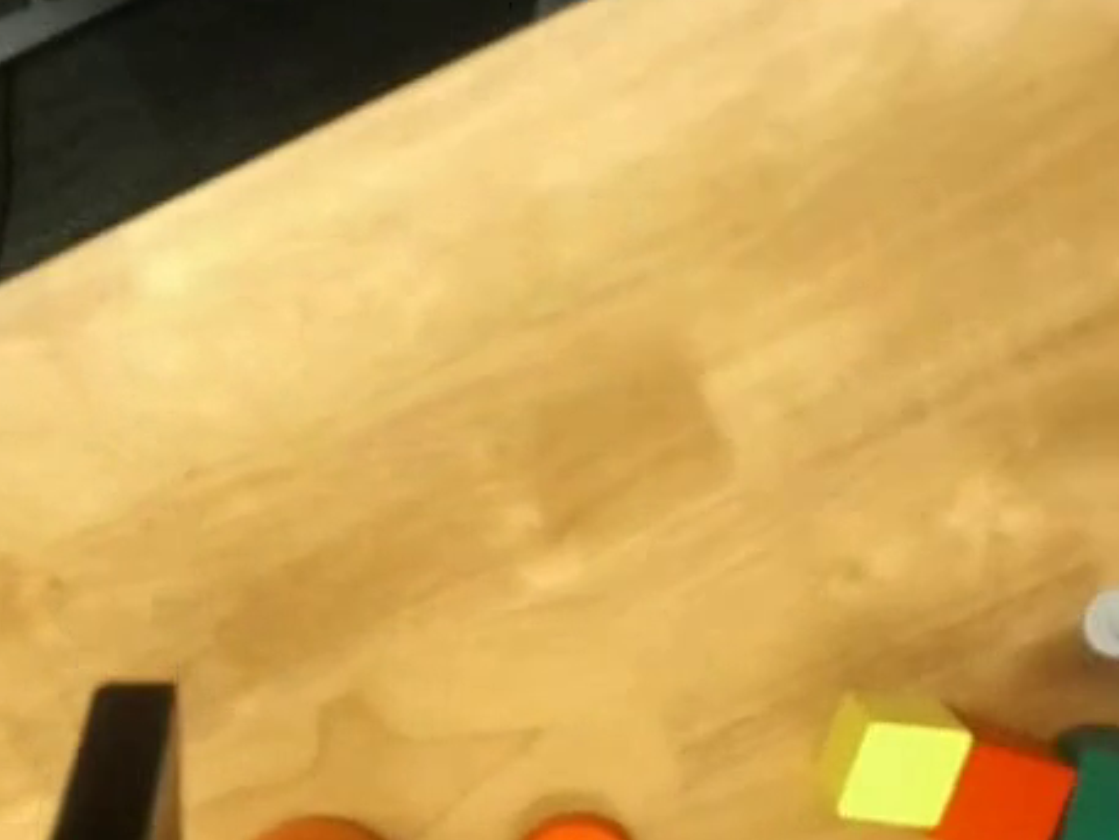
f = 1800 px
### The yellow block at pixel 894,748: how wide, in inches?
Somewhere near 1.4in.

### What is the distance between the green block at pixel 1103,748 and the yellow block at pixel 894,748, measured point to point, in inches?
Close to 2.4in.

